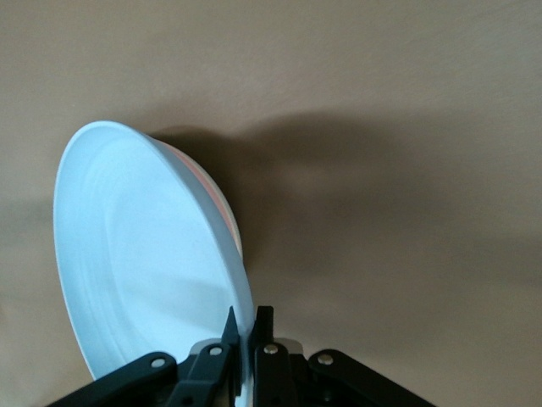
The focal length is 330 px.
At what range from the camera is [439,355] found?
0.236 meters

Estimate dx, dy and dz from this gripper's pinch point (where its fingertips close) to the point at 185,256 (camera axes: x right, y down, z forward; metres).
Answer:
(-0.042, -0.029, 0.033)

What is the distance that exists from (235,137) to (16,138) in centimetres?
31.3

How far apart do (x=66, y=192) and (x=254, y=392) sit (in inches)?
7.62

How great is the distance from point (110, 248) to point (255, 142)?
13.1 centimetres

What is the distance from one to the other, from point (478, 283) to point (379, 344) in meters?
0.088

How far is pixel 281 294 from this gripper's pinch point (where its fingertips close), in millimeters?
119

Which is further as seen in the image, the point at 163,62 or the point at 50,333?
the point at 50,333

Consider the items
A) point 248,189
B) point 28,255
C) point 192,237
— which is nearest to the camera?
point 192,237

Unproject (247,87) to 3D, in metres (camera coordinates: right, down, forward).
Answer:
(-0.019, -0.088, 0.246)

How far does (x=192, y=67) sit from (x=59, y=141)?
197 mm

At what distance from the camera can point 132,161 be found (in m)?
0.191

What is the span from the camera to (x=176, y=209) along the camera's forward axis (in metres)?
0.190

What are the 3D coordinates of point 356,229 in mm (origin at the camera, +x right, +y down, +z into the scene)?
(60, 18, 236)

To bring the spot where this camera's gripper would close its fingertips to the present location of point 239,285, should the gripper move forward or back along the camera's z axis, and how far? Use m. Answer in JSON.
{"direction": "back", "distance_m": 0.025}

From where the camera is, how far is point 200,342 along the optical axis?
0.444 feet

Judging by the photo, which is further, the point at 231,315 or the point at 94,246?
the point at 94,246

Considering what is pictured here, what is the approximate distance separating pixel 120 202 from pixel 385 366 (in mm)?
232

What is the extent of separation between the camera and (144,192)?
19.9cm

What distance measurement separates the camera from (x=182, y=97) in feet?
0.886

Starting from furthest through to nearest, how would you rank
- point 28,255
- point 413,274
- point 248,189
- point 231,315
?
1. point 28,255
2. point 248,189
3. point 413,274
4. point 231,315

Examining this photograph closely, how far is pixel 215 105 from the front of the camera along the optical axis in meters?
0.260

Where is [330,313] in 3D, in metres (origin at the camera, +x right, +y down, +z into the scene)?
(0.047, 0.088, 0.266)

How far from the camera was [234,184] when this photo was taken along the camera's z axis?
26.8 centimetres

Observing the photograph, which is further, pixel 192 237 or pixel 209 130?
pixel 209 130

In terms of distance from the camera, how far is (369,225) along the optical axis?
0.757ft

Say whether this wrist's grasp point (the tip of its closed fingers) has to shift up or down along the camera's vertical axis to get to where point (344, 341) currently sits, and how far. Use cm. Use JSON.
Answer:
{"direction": "down", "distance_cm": 5.2}
